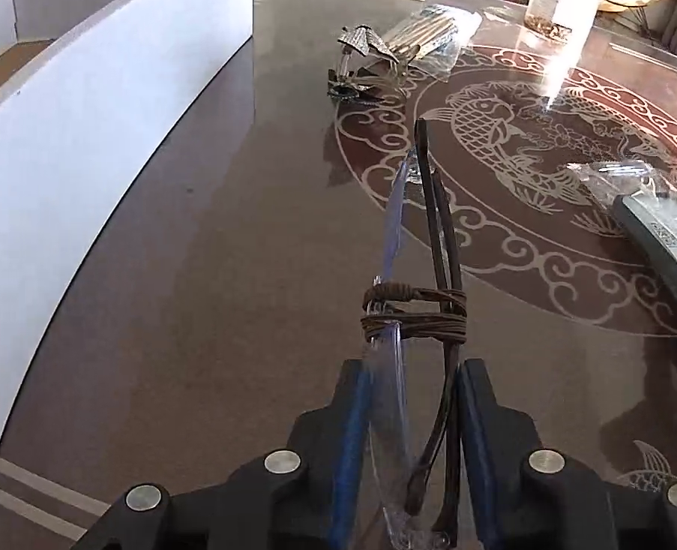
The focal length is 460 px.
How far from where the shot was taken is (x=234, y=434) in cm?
17.2

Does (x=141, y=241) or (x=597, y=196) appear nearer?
(x=141, y=241)

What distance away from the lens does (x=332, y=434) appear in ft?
0.309

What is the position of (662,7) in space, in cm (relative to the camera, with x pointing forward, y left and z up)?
(185.4, -182.7, 156.8)

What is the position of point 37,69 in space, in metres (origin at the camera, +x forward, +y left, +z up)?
(0.150, 0.130, 0.082)

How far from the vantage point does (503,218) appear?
25.3 cm

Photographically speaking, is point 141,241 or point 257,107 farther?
point 257,107

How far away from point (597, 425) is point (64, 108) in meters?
0.278

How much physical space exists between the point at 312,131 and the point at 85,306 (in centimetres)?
17.8

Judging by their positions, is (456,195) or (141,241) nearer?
(141,241)

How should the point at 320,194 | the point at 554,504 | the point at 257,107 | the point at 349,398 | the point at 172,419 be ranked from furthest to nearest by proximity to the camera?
the point at 257,107
the point at 320,194
the point at 172,419
the point at 349,398
the point at 554,504

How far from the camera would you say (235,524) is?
0.219 ft

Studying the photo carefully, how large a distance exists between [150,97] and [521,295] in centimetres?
23.8

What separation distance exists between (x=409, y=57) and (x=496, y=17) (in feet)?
0.736

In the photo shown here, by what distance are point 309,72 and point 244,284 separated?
21.1 cm

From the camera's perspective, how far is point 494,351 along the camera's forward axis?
199 millimetres

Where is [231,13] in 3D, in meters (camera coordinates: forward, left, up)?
(0.325, 0.094, 0.208)

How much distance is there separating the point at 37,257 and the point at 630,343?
0.949ft

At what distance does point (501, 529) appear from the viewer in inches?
2.61

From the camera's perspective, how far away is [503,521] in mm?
68

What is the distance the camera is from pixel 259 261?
0.740 ft

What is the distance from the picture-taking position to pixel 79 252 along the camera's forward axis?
21.0 cm

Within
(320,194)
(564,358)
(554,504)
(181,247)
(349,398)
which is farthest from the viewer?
(320,194)
